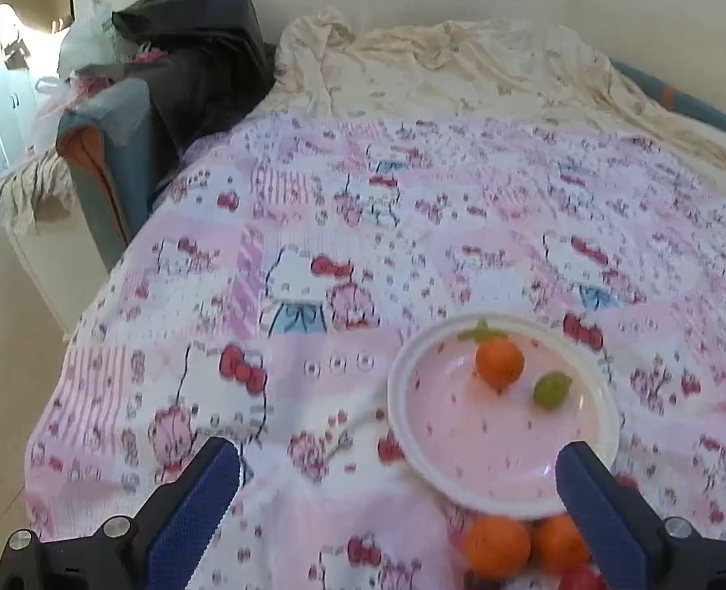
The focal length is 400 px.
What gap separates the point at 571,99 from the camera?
1.059 metres

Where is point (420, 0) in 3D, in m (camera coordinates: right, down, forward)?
(0.194, -1.177, 1.248)

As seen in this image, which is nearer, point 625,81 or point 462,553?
point 462,553

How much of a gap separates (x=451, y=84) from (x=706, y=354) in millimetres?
1041

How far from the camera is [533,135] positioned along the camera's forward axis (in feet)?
2.584

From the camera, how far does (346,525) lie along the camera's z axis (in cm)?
22.5

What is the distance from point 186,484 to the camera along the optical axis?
8.2 cm

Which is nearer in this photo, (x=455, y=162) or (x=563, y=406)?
(x=563, y=406)

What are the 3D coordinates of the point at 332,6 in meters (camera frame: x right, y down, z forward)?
(-0.141, -1.091, 1.211)

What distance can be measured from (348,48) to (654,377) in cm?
135.7

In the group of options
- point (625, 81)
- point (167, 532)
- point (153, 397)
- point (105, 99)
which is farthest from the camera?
point (625, 81)

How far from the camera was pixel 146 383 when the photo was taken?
0.291 meters

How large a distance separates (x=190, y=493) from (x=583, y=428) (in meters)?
0.321

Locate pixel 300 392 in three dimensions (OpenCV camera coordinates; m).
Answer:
(-0.052, 0.079, 0.314)

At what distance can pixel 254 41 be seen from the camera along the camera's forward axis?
956 mm

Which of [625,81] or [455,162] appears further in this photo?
[625,81]

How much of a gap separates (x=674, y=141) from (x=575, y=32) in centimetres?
73.0

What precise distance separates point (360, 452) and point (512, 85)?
1.261m

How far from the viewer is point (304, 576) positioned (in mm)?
199

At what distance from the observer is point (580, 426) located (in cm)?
29.4

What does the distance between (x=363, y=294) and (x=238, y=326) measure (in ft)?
0.399

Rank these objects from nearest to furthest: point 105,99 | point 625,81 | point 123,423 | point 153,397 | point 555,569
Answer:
point 555,569 → point 123,423 → point 153,397 → point 105,99 → point 625,81

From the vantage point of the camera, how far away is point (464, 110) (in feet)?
2.978
